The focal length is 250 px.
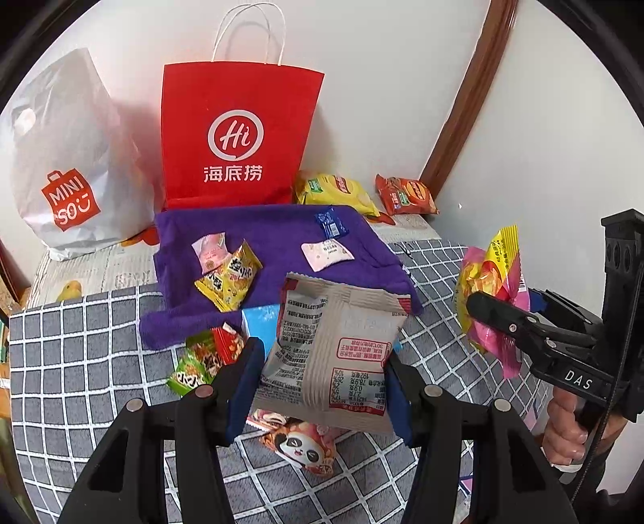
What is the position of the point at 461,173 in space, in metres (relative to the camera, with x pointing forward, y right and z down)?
(0.588, 0.420, -0.312)

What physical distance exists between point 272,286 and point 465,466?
0.369 m

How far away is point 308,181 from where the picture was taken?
473 millimetres

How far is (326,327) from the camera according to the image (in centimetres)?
10.7

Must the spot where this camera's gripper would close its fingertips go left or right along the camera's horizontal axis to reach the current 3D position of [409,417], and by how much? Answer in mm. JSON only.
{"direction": "right", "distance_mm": 29}

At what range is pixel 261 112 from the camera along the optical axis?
29.2 centimetres

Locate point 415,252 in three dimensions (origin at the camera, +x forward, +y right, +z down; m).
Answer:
(0.478, 0.200, -0.057)

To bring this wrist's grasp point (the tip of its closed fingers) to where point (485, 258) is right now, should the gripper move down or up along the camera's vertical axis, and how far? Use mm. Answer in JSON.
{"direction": "up", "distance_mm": 50}

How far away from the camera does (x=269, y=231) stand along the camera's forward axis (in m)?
0.406

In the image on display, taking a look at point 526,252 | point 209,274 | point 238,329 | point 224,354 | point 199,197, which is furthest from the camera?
point 526,252

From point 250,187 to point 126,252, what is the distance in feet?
0.766

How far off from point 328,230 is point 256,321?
0.250 metres

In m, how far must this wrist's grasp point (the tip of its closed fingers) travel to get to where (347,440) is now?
0.164

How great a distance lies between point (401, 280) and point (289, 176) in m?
0.252

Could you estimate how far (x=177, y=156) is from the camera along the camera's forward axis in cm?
29.1

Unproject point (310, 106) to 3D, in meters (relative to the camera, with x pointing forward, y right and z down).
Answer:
(0.307, -0.012, -0.261)

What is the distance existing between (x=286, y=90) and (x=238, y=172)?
6.00 inches

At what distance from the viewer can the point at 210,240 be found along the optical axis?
1.089 feet

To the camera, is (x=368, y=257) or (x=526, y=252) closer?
(x=368, y=257)

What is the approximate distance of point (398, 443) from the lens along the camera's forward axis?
0.728 ft

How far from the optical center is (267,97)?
27.6 cm

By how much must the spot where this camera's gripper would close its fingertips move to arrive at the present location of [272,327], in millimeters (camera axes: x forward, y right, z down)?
(99, -43, 9)

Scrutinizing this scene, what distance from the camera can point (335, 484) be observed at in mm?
183

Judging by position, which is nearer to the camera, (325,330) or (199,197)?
(325,330)

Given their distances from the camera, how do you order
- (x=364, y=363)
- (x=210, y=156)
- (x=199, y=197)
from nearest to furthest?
(x=364, y=363), (x=210, y=156), (x=199, y=197)

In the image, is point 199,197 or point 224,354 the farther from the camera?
point 199,197

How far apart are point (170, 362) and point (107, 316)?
0.113 metres
